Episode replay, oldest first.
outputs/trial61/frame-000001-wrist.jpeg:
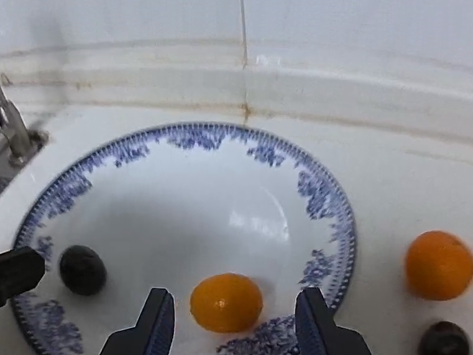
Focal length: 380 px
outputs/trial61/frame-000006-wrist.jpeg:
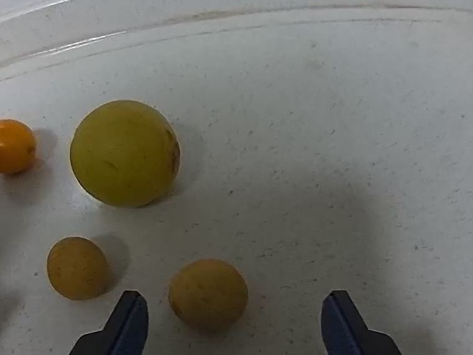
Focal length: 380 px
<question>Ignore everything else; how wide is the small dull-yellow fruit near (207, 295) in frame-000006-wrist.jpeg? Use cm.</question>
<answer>2.6 cm.</answer>
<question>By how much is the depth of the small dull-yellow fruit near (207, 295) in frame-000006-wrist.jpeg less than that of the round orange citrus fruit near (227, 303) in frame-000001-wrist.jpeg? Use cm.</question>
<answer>5.0 cm.</answer>
